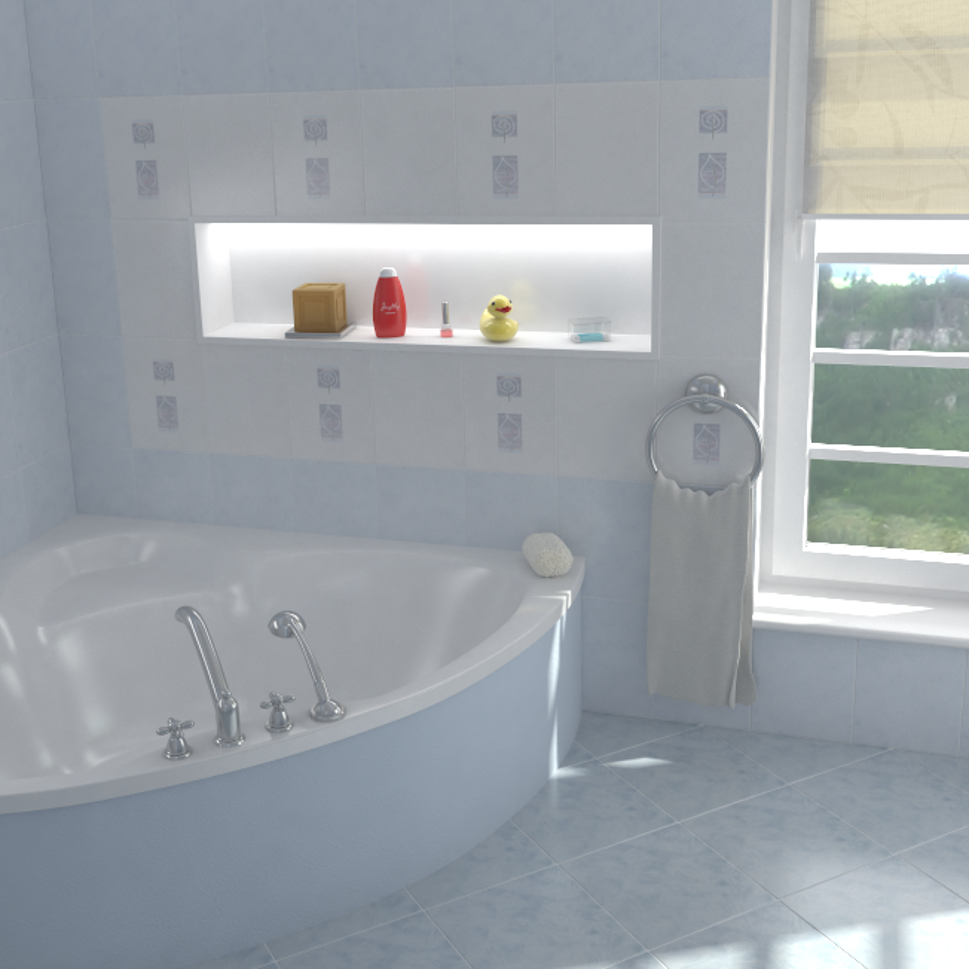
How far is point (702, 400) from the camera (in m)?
3.246
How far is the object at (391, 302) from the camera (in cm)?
356.2
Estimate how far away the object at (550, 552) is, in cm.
340.2
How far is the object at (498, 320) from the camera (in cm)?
347.7
